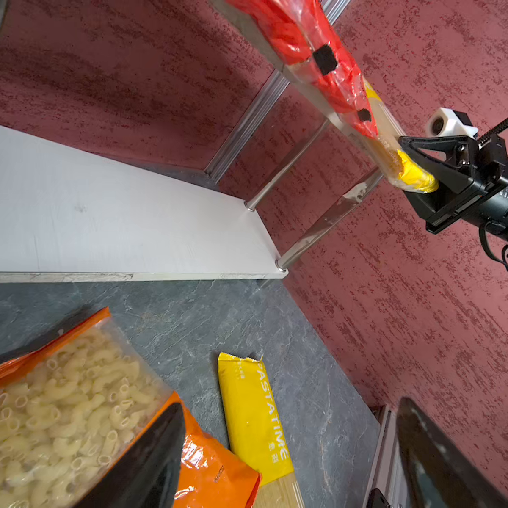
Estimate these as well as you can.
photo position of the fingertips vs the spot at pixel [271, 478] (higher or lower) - Higher
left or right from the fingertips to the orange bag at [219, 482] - Left
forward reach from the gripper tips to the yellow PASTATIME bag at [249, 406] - 20.4 centimetres
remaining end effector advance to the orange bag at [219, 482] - 10.4 centimetres
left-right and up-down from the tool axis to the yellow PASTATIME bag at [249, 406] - 5.4 centimetres left, then 26.8 centimetres down
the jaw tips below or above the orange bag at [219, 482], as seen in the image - Above
